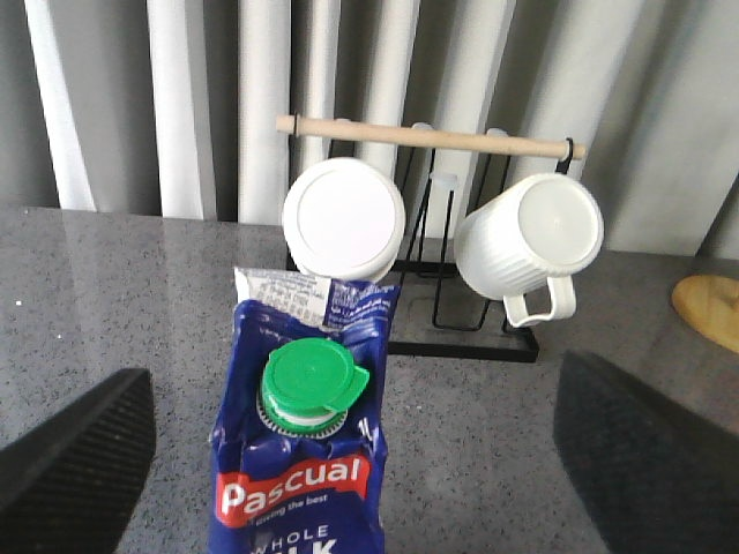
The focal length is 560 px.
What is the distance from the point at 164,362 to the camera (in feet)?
1.444

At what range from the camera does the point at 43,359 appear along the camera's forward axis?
430 mm

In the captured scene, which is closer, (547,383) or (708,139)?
(547,383)

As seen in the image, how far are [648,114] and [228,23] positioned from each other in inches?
17.13

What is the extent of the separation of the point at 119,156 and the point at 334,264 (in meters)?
0.329

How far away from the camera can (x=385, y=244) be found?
0.382 metres

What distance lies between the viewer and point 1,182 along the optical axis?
0.593m

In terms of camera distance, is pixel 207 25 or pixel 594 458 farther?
pixel 207 25

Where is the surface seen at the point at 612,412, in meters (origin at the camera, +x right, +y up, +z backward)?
(0.036, -0.024, -0.084)

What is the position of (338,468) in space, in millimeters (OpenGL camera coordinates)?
(-11, -72, -190)

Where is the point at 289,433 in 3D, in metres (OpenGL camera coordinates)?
(-0.026, -0.059, -0.183)

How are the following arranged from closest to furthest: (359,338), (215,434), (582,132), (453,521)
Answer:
(215,434)
(359,338)
(453,521)
(582,132)

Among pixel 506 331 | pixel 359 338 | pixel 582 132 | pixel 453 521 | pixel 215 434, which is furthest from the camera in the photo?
pixel 582 132

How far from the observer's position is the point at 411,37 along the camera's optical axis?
0.517 meters

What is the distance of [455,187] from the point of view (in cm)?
40.4

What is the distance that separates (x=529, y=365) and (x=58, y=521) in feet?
1.503

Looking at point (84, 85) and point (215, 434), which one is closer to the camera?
point (215, 434)

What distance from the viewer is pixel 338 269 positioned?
1.251ft

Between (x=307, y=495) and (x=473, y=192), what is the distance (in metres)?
0.461

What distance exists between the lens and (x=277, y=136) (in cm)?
56.4

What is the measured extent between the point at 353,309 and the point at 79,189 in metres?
0.484

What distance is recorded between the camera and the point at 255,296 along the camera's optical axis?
20.6 centimetres

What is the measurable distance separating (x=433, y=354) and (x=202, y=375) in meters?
0.188
